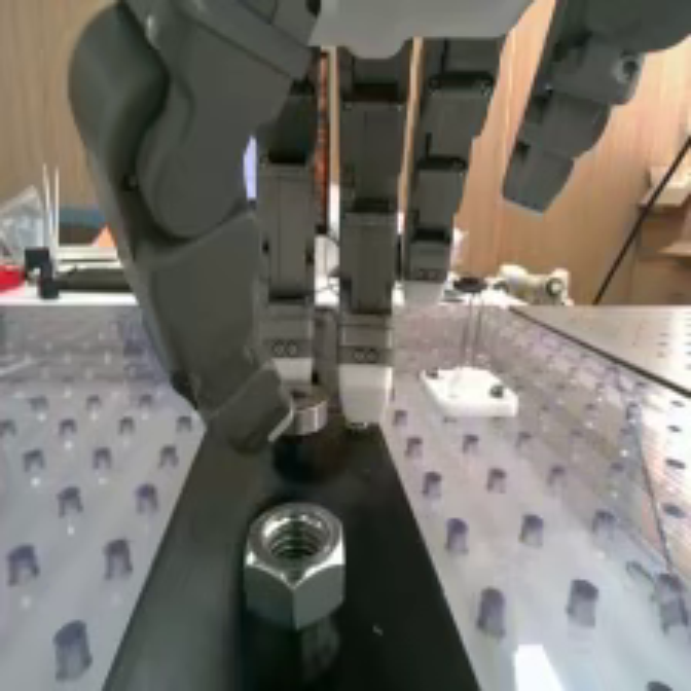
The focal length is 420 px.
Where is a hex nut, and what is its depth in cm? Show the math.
Pixel: (297, 578)
Opposite edges: (245, 566), (343, 566)
Size in pixels = 343 − 245 = 98 px
True size ≈ 1.8 cm
Depth = focal length × true size ÷ size in pixels = 420 × 1.8 ÷ 98 = 7.7 cm
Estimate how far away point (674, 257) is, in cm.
265.2
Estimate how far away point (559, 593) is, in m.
0.106
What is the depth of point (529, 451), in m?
0.169
